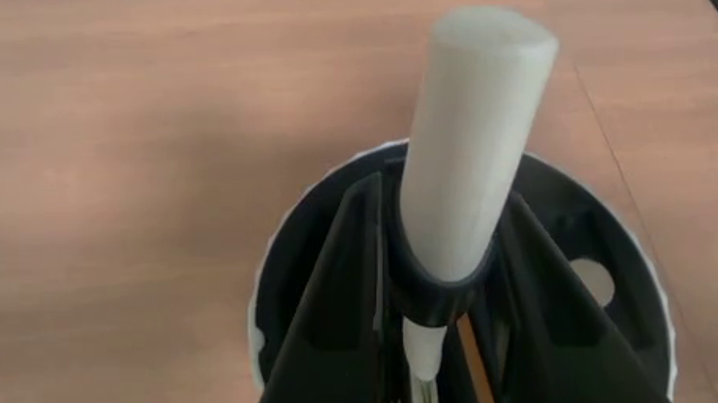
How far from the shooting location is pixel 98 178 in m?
0.42

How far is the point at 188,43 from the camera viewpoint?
504 millimetres

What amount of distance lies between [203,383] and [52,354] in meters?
0.10

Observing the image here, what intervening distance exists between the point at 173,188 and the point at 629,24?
0.50 meters

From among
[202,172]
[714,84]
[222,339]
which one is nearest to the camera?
[222,339]

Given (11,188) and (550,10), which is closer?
(11,188)

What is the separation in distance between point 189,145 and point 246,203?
77mm

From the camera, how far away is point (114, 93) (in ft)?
1.53

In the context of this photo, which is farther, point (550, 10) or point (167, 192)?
point (550, 10)

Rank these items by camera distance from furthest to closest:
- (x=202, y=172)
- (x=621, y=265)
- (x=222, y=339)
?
(x=202, y=172) > (x=222, y=339) > (x=621, y=265)

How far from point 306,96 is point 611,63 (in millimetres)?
316

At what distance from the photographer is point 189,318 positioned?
361 mm

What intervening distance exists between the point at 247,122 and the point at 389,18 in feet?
0.62

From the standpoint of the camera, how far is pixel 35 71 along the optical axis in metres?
0.48

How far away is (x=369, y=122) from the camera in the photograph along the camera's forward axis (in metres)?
0.46

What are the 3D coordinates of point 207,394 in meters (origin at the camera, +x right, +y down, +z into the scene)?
(-0.099, 0.126, 0.334)

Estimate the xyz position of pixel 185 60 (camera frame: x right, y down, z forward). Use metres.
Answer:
(-0.161, -0.131, 0.491)

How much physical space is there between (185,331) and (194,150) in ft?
0.51

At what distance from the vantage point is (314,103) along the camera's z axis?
467 millimetres

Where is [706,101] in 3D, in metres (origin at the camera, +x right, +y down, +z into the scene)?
(0.351, -0.101, 0.492)

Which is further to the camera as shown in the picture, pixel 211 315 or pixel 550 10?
pixel 550 10

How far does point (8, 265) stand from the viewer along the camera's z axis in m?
0.38

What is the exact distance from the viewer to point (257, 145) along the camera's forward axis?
1.445 ft
